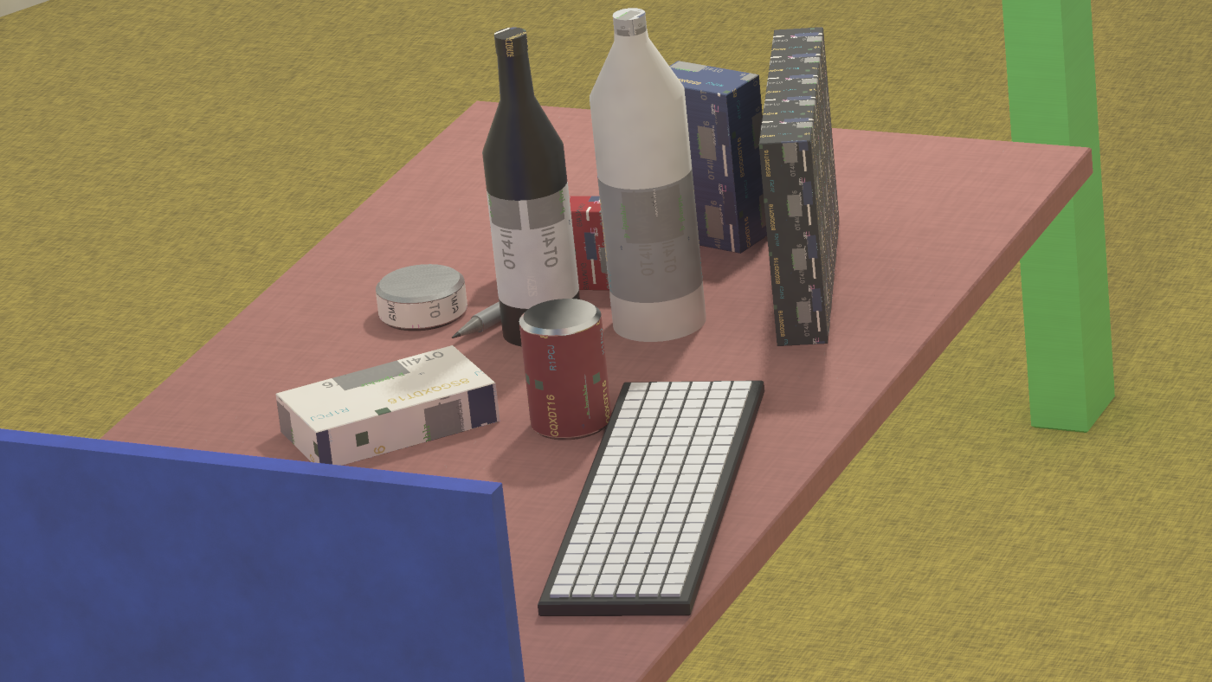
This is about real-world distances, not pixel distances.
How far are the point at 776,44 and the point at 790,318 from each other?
302mm

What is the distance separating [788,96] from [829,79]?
3.062 metres

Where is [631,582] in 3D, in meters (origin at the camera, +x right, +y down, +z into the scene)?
(0.022, 0.203, 4.466)

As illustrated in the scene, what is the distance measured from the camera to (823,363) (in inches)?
191.64

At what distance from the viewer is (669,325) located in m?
4.942

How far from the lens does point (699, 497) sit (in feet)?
15.096

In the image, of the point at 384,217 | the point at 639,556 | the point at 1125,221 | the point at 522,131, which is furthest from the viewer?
the point at 1125,221

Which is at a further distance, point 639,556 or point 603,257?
point 603,257

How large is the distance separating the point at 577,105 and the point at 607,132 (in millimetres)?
3111

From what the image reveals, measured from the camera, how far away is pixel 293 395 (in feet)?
15.809

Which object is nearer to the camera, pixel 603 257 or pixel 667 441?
pixel 667 441

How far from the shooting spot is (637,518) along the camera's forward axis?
15.008 ft

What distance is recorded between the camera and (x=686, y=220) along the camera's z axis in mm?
4915

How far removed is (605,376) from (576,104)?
3.237 metres

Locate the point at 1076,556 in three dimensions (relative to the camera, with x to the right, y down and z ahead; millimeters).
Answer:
(575, 264, 6475)

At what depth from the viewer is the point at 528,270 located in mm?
4928

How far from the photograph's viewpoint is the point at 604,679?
4348 millimetres

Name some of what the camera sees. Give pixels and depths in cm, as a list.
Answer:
- keyboard (653,500): 460.4 cm
